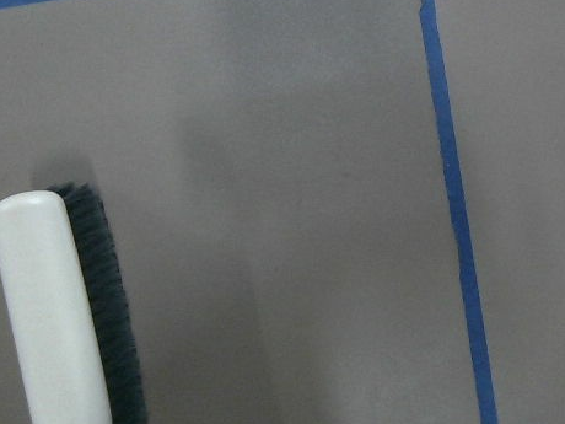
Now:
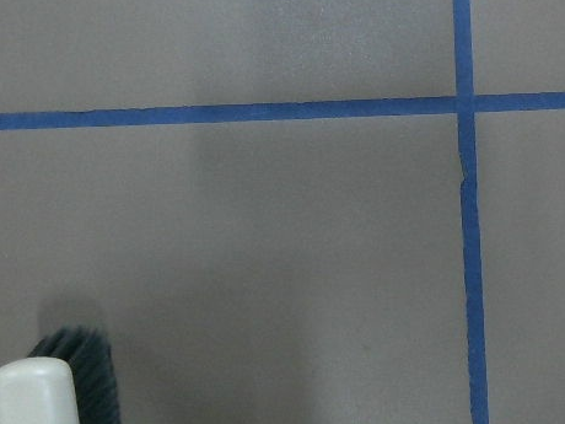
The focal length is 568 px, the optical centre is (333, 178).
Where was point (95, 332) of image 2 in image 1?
[87, 186]
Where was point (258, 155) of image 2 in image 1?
[223, 6]
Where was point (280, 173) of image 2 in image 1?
[246, 21]
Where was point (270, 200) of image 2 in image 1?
[240, 47]
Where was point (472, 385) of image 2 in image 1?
[450, 198]
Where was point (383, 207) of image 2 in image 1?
[348, 40]
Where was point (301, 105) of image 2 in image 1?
out of view
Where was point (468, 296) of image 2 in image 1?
[438, 115]
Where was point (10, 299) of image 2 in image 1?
[3, 169]
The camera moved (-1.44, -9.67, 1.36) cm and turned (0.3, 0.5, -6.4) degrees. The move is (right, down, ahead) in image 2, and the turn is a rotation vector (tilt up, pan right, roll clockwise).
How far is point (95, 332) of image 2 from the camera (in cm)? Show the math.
In image 1: (87, 186)
Lens distortion: small
Without the rotation = (87, 186) rotated by (-0.3, -0.5, 6.4) degrees = (82, 161)
Disparity in y = 161 - 332 = -171 px
Pixels from centre = 161 - 178 = -17 px
Depth = (focal length * move down - pixels from centre * move ahead) / disparity = (568 * (-9.67) - (-17) * 1.36) / (-171) = (-5492.56 - (-23.12)) / (-171) = -5469.44 / (-171) = 32.0 cm
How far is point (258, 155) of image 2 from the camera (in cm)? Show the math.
In image 1: (223, 6)
Lens distortion: small
Without the rotation = (223, 6) rotated by (-0.3, -0.5, 6.4) degrees = (238, -2)
Disparity in y = -2 - 155 = -157 px
Pixels from centre = -2 - 178 = -180 px
Depth = (focal length * move down - pixels from centre * move ahead) / disparity = (568 * (-9.67) - (-180) * 1.36) / (-157) = (-5492.56 - (-244.8)) / (-157) = -5247.76 / (-157) = 33.4 cm
